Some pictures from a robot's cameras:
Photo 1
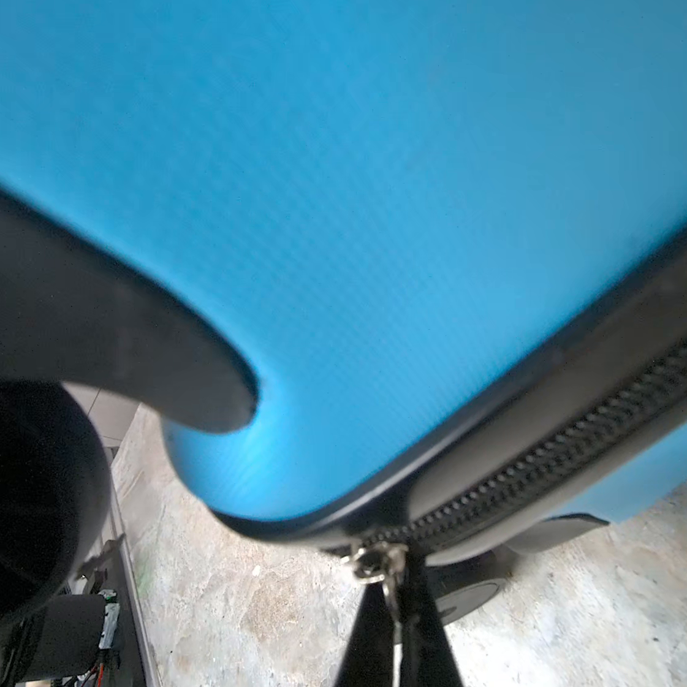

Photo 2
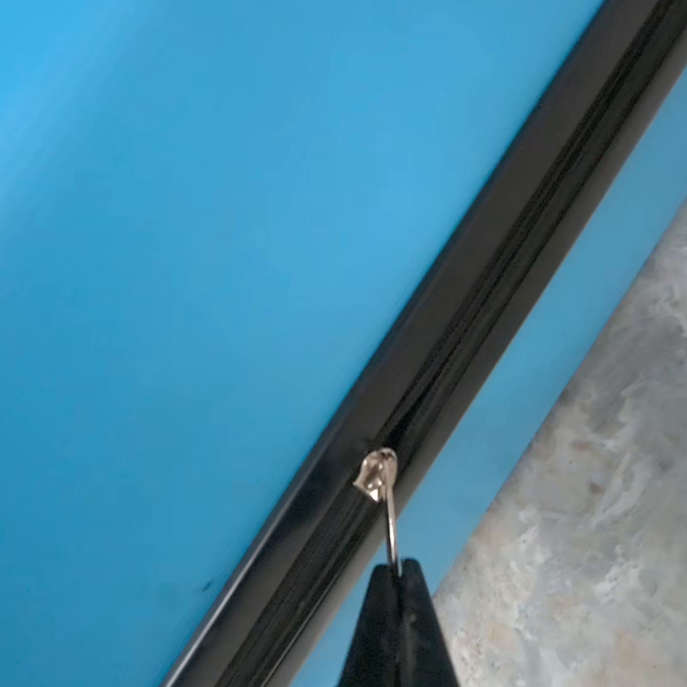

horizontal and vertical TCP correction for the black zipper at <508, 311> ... 3.1 cm to the right, 5.0 cm up.
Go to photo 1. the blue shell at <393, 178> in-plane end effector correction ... 0.2 cm to the right, 8.3 cm up.
